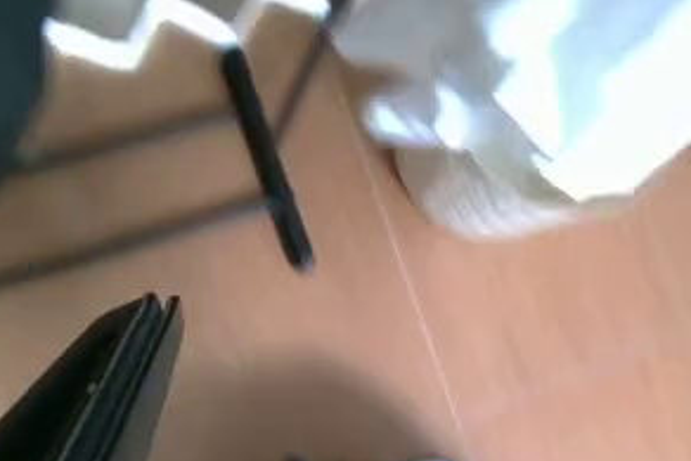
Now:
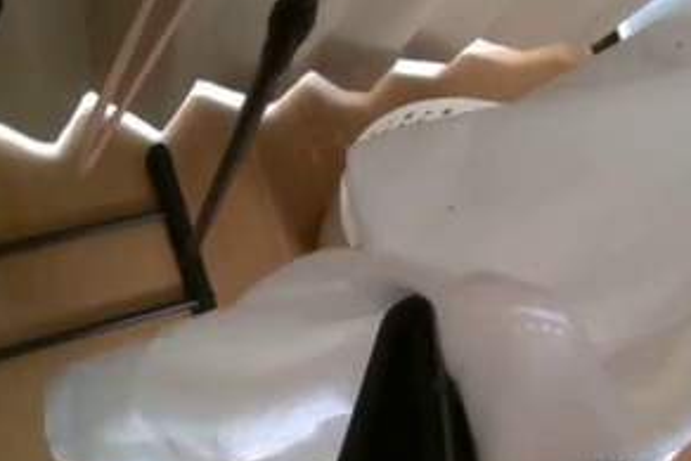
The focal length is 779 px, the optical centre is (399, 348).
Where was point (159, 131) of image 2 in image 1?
[232, 31]
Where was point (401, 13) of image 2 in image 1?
out of view
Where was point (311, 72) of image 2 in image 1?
out of view
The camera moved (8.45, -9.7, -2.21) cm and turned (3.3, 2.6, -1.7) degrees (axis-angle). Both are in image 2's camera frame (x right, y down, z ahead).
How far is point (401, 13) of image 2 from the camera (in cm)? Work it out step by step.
Same point in image 1: out of view, so can't triangulate
Estimated depth ≈ 125.0 cm
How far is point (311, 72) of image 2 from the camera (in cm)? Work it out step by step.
Same point in image 1: out of view, so can't triangulate
Estimated depth ≈ 146.5 cm
